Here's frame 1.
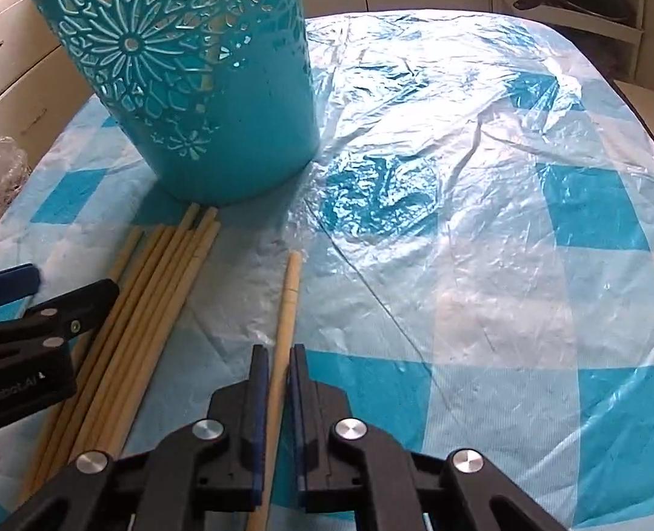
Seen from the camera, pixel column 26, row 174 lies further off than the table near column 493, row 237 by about 58 centimetres.
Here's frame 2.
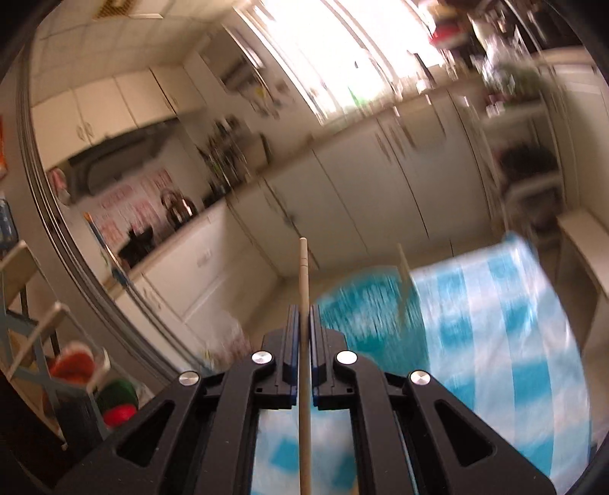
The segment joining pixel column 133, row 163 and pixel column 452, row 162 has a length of 212 centimetres.
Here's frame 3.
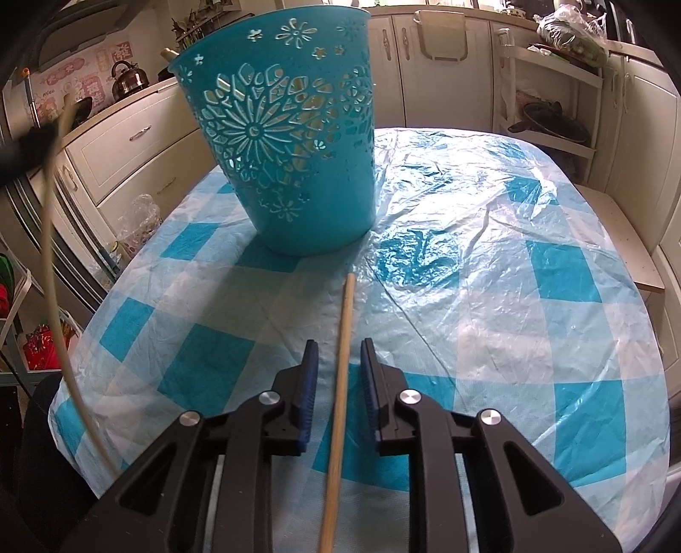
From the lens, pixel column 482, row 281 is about 15 centimetres away.
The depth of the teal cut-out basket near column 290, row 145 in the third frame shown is 12 centimetres.
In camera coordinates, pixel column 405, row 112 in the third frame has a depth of 88 centimetres.
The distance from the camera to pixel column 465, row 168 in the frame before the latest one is 84 centimetres.
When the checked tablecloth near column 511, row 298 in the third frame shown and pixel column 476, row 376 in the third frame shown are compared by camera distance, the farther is the checked tablecloth near column 511, row 298 in the third frame shown.
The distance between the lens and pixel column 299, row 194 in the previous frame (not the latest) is 130 centimetres.
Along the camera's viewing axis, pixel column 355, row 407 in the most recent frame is 11 centimetres out.
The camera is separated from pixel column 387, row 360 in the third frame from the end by 13 centimetres.
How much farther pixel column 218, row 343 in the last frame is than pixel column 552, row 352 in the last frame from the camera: 4 centimetres.
